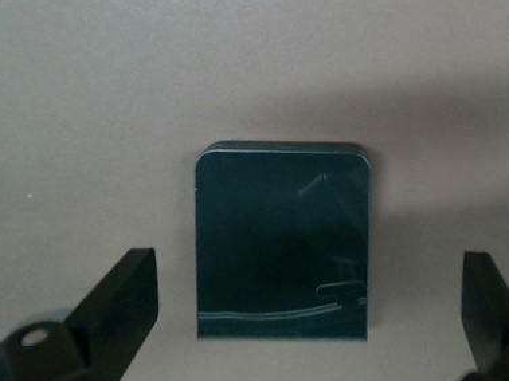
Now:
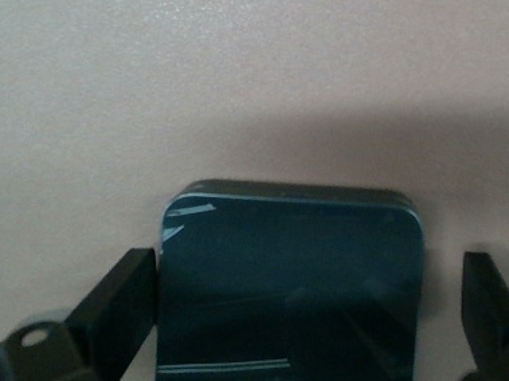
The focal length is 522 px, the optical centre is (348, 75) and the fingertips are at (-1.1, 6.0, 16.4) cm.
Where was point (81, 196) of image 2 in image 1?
[133, 156]
